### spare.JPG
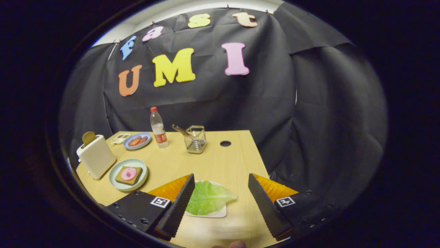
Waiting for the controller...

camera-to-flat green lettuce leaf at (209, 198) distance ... 8.8 inches.
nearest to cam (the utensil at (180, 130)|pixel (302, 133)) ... The utensil at (180, 130).
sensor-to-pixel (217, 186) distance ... 10.3 inches.
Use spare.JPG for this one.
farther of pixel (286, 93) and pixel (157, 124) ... Pixel (286, 93).
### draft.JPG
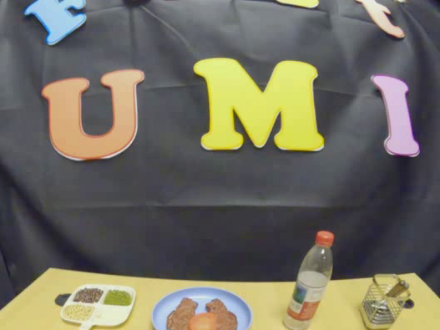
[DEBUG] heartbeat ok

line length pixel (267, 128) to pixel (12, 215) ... 35.3 inches.
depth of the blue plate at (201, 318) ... 18.1 inches.
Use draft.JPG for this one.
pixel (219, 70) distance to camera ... 30.5 inches.
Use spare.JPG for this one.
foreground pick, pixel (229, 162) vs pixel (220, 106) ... Pixel (229, 162).
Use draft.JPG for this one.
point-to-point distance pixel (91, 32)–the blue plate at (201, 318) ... 39.6 inches.
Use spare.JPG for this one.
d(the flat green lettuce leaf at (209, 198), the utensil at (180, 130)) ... 11.6 inches.
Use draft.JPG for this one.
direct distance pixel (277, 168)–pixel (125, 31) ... 27.0 inches.
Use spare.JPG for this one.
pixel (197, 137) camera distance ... 18.1 inches.
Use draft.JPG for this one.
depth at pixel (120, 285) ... 23.6 inches.
